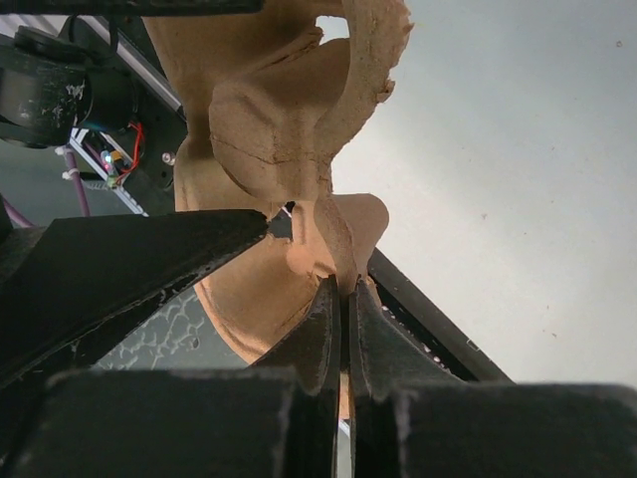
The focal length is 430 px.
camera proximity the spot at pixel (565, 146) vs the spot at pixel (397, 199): the spot at pixel (565, 146)
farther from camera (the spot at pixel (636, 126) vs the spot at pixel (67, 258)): the spot at pixel (636, 126)
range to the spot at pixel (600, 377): 13.6 inches
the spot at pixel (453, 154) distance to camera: 14.1 inches
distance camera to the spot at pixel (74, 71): 13.9 inches
